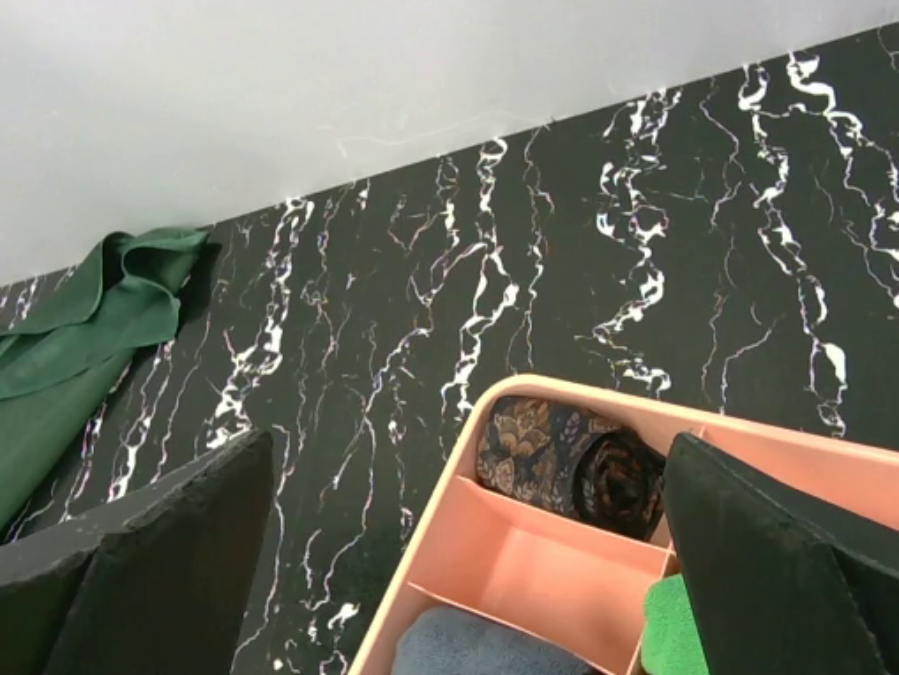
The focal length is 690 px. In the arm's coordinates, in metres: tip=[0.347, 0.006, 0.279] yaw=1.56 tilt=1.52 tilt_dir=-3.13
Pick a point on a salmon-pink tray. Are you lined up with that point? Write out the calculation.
Salmon-pink tray: at (506, 552)
Where the gripper would land if lowered straight down: (642, 653)
Gap right in the image ≈ -0.083 m
Gap up in the image ≈ 0.080 m
Image right, in the arm's axes = (cos(yaw), sin(yaw)) = (cos(1.56), sin(1.56)) = (0.011, 1.000)
Image up, in the arm's axes = (-sin(yaw), cos(yaw)) = (-1.000, 0.011)
Move = gap right × image right + gap up × image up = -0.083 × (0.011, 1.000) + 0.080 × (-1.000, 0.011) = (-0.081, -0.082) m
New position = tip + move = (0.347, 0.006) + (-0.081, -0.082) = (0.266, -0.076) m
Length of the move = √((-0.081)² + (-0.082)²) = 0.115 m
Lined up (within 0.02 m)? 0.115 ≥ 0.02, so no
